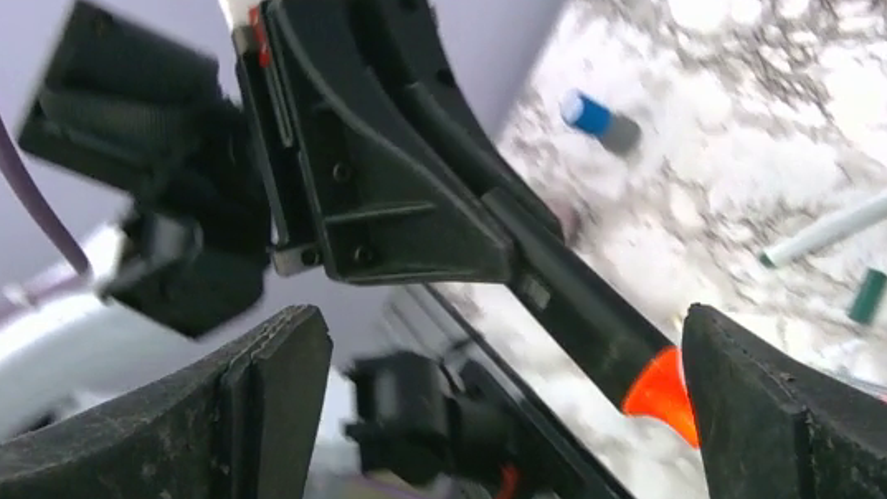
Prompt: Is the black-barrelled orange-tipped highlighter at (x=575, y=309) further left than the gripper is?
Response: No.

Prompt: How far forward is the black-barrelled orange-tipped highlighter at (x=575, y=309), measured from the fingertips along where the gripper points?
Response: 27 mm in the pointing direction.

